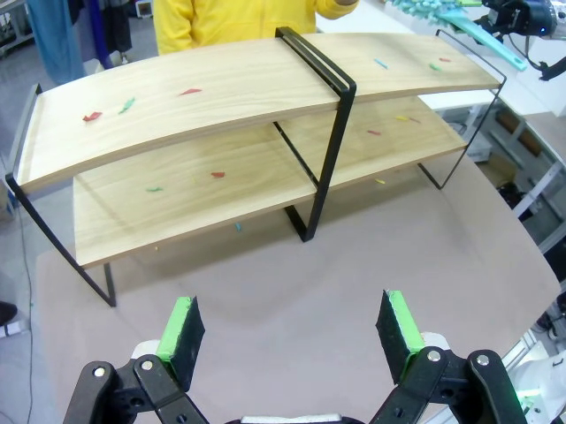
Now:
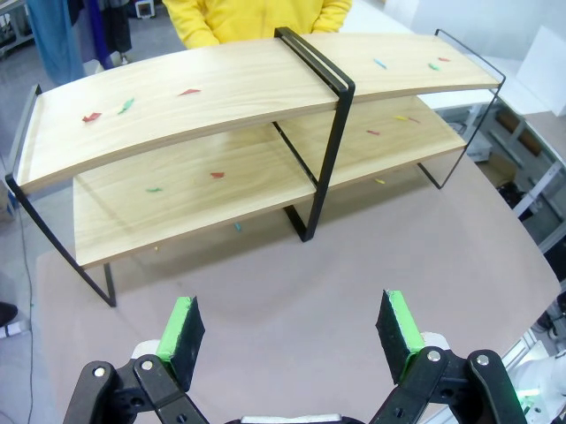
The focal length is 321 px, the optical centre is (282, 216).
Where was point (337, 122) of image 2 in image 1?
[338, 122]
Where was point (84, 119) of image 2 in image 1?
[84, 119]
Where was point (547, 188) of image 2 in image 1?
[547, 188]
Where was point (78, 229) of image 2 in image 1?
[78, 228]
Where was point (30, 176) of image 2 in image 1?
[30, 175]
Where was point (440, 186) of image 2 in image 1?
[441, 187]
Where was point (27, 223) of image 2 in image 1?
[27, 223]
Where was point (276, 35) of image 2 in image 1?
[277, 35]
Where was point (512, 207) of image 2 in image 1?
[512, 207]
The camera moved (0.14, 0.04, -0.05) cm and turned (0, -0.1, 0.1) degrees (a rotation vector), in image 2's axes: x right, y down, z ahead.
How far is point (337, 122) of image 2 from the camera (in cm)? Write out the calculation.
Same point in image 1: (338, 122)
Lens distortion: small
Without the rotation = (338, 122) rotated by (0, 0.1, -0.1) degrees = (338, 122)
Shift in x = 338 - 337 = 1 px, too small to triangulate
Estimated depth ~ 40.1 cm
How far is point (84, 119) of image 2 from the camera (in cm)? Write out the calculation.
Same point in image 1: (84, 119)
Lens distortion: too large to triangulate
Estimated depth ~ 32.3 cm
